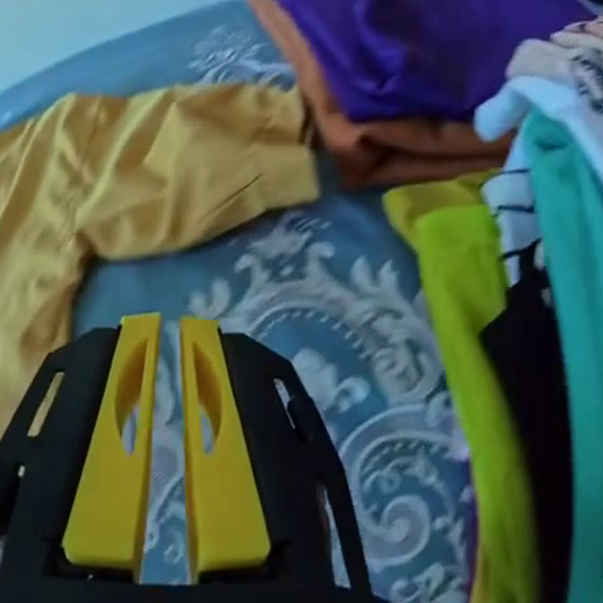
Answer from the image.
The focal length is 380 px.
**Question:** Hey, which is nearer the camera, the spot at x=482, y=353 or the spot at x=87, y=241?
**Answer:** the spot at x=482, y=353

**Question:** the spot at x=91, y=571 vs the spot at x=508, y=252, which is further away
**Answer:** the spot at x=508, y=252

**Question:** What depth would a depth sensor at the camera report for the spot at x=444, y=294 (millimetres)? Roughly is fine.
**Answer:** 194 millimeters

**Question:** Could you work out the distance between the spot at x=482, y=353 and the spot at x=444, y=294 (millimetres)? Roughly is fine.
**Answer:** 34 millimeters

